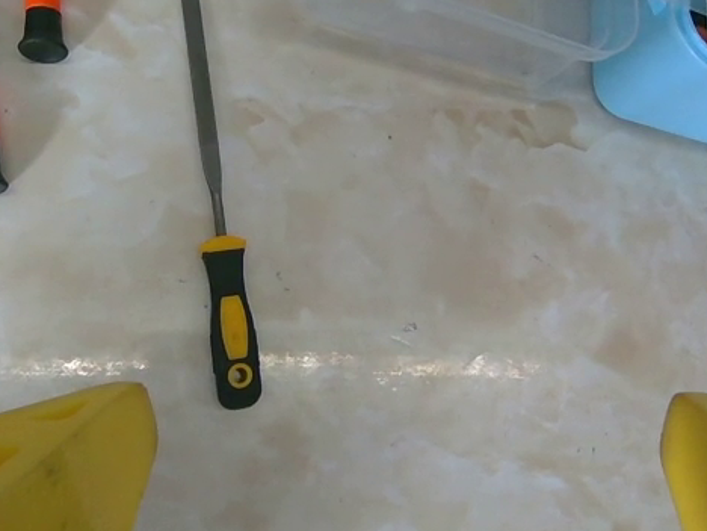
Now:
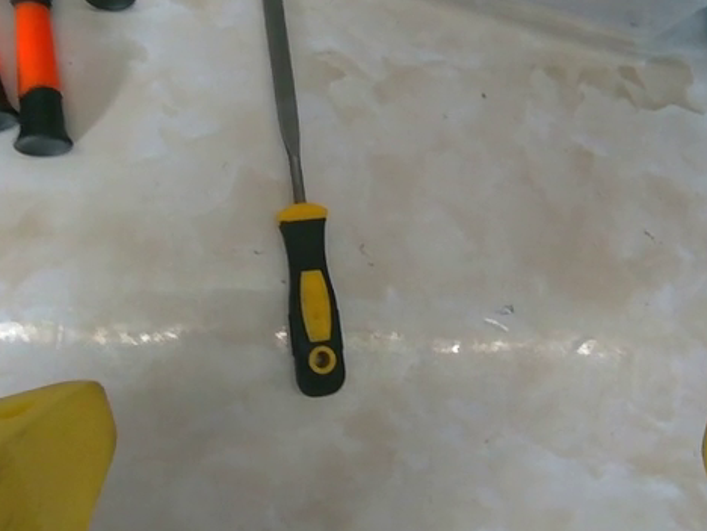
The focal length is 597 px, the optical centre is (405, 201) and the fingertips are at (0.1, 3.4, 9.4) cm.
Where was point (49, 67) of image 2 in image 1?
out of view
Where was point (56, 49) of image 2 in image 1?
out of view
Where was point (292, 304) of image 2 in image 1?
[213, 326]
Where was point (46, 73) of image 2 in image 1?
out of view
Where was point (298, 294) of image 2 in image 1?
[218, 317]
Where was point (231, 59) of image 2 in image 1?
[158, 106]
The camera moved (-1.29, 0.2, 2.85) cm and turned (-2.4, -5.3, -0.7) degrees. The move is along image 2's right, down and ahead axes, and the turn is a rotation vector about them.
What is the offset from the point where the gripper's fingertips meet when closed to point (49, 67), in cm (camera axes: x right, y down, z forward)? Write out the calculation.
In image 1: out of view, so can't triangulate
Estimated depth ~ 18.5 cm
Right of the camera ~ -11.2 cm
Down from the camera ~ -4.2 cm
Offset = (right, down, depth) - fingertips = (-11.2, -4.2, 18.5) - (0.1, 3.4, 9.4) = (-11.3, -7.6, 9.1) cm
Between the fingers? no
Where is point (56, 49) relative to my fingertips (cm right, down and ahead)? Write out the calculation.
In image 1: out of view, so can't triangulate
Estimated depth ~ 19.6 cm
Right of the camera ~ -11.6 cm
Down from the camera ~ -5.1 cm
Offset = (right, down, depth) - fingertips = (-11.6, -5.1, 19.6) - (0.1, 3.4, 9.4) = (-11.7, -8.5, 10.2) cm
Between the fingers? no
